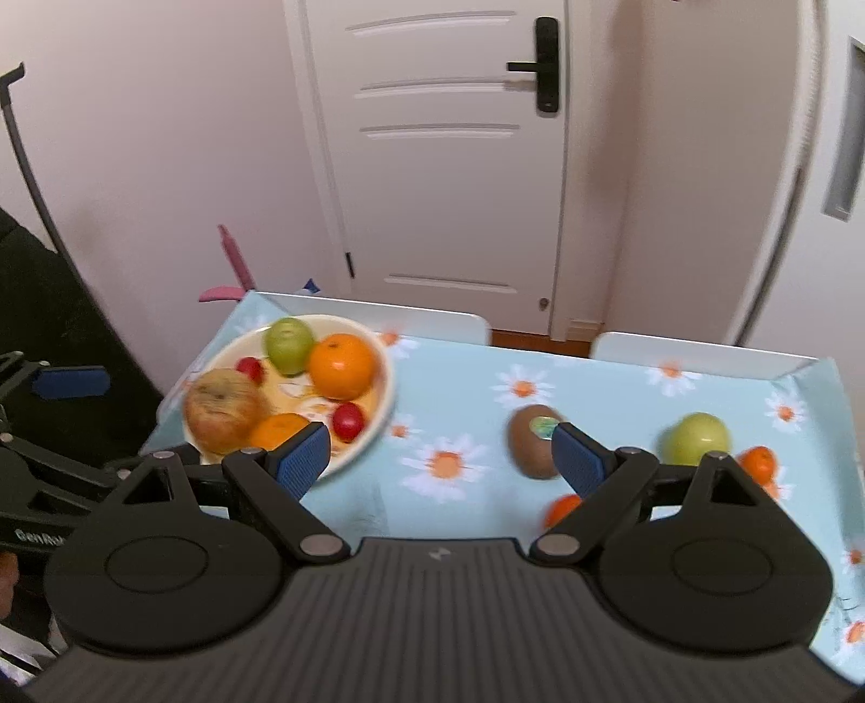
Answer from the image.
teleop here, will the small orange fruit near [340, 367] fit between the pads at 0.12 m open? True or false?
True.
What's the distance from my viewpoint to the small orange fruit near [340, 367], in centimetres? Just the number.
33.5
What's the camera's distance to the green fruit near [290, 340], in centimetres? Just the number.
36.2
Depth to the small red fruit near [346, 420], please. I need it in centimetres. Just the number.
31.0
